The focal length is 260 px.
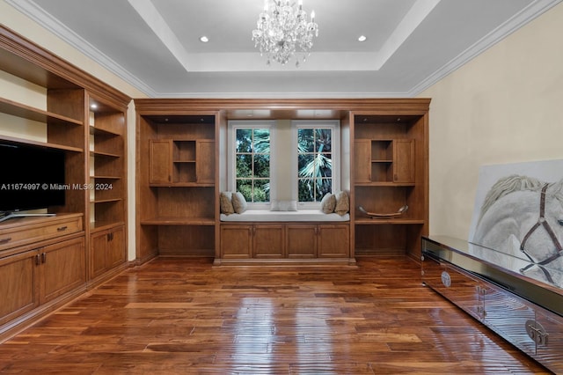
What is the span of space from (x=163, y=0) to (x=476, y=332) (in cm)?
423

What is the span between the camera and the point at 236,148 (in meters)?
4.67

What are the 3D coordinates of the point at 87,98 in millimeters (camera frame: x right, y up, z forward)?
(-2206, 1016, 2938)

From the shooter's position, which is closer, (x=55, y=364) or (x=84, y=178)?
(x=55, y=364)

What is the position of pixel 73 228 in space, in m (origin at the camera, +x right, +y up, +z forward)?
(-2.22, -0.44, 2.76)

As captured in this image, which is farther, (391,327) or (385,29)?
(385,29)

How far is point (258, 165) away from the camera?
467 cm

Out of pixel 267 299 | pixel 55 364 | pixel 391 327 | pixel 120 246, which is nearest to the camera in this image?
pixel 55 364

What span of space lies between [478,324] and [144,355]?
9.07 feet

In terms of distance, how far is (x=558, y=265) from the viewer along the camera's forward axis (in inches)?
78.8

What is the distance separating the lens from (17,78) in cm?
248

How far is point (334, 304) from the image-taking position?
265 centimetres

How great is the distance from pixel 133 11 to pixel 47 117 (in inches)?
53.9

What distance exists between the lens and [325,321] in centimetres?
231

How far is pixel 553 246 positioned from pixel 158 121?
5.05m

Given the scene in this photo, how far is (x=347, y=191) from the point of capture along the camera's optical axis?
4.07 metres

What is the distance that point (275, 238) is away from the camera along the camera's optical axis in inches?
156

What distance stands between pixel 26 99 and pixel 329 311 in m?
3.66

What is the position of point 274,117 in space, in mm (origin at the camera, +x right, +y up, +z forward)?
(-129, 1210, 4469)

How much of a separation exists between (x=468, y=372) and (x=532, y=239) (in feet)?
4.21

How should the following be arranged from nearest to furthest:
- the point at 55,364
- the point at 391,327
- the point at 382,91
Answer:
the point at 55,364 → the point at 391,327 → the point at 382,91

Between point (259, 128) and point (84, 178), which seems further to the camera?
point (259, 128)

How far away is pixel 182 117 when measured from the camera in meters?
4.11
